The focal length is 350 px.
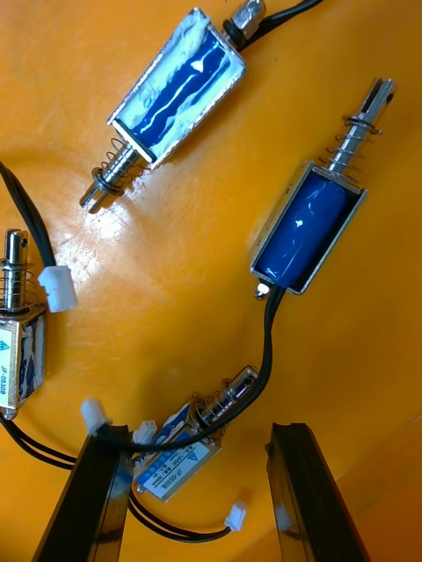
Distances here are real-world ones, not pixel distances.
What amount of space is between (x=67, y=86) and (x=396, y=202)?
9.1 centimetres

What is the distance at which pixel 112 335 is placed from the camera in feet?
0.362

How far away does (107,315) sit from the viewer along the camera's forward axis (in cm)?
10.8

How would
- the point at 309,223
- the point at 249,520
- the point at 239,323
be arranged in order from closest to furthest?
1. the point at 309,223
2. the point at 239,323
3. the point at 249,520

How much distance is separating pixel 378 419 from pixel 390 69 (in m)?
0.099

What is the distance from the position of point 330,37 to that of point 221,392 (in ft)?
0.328

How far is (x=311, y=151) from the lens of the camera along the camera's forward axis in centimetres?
8.8

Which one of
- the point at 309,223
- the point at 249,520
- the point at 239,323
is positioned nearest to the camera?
the point at 309,223

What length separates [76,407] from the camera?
12.0cm

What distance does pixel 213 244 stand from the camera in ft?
0.322

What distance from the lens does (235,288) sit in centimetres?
10.1

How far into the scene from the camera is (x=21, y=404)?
106 mm

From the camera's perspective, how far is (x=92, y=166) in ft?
0.312

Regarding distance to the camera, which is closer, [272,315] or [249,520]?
[272,315]

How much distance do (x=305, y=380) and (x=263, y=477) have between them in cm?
4.2

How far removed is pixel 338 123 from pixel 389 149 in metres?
0.014

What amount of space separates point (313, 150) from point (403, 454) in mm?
98

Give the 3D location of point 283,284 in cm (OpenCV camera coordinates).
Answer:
(2.1, 0.3, 9.1)

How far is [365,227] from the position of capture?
9.2cm

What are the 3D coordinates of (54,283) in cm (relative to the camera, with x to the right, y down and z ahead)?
(-2.9, 0.2, 6.8)

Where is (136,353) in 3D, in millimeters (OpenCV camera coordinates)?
(-21, 26, 111)

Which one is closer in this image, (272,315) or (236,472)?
(272,315)

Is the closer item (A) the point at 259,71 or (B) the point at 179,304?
(A) the point at 259,71
